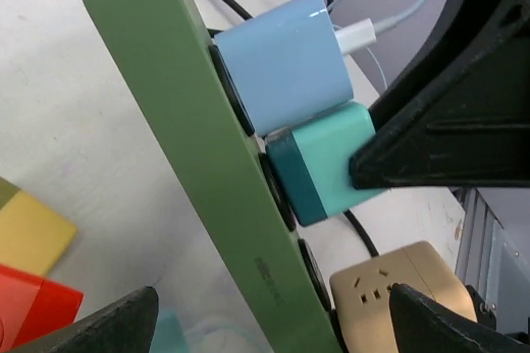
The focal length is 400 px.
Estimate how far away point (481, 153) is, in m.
0.161
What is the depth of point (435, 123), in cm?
15.6
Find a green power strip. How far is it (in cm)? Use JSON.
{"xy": [150, 25], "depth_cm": 12.4}
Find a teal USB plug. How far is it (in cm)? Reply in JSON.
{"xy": [311, 155], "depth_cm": 16.0}
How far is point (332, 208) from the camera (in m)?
0.169
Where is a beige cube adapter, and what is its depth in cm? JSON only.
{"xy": [361, 287], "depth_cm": 19.3}
